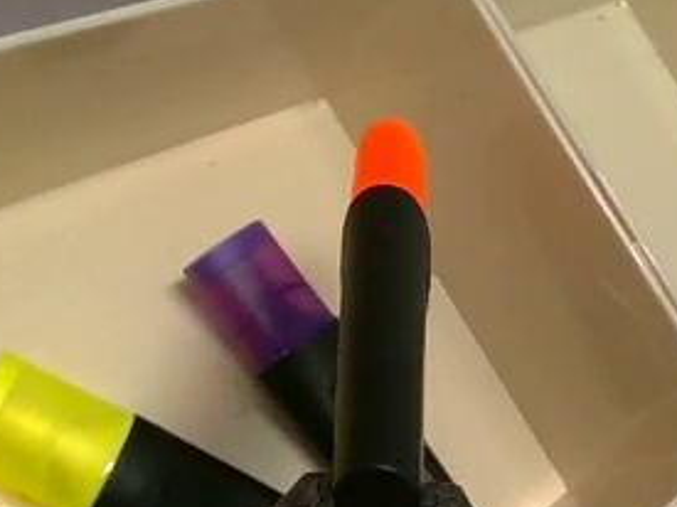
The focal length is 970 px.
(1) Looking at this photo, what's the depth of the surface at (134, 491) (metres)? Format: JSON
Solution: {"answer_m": 0.209}
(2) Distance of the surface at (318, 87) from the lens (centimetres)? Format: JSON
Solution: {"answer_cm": 29.3}
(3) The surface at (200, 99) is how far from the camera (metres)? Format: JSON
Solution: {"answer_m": 0.253}
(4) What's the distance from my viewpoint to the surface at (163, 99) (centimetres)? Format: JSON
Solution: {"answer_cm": 24.1}
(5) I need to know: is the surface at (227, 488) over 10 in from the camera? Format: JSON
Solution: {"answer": false}
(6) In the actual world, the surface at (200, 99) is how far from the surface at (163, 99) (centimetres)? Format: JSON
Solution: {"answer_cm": 1.4}
